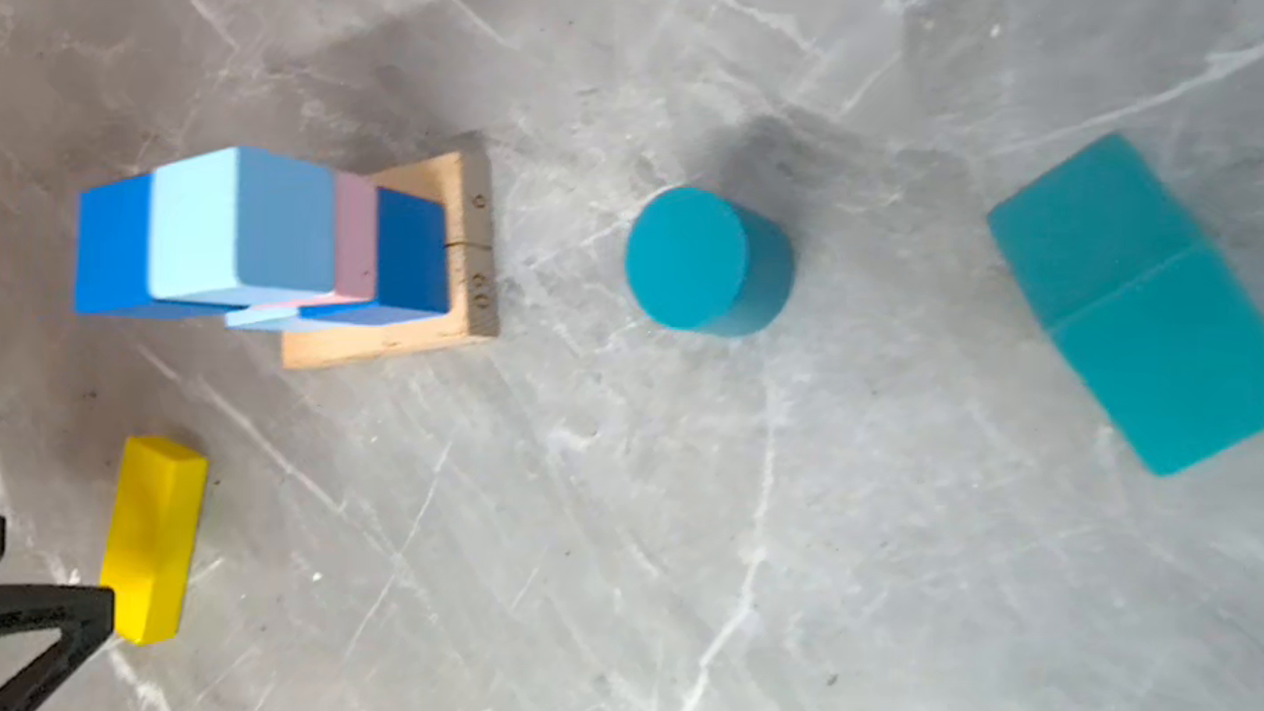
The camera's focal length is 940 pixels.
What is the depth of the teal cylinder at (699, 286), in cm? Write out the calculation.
True size: about 2.8 cm
Opposite edges: (679, 331), (736, 205)
Size in the image = sqrt((736 - 679)^2 + (331 - 205)^2) = 138 px
Distance = focal length * true size / size in the image = 940 * 2.8 / 138 = 19.1 cm
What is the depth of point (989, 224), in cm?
20.0
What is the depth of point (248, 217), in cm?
20.5
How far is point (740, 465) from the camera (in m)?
0.227
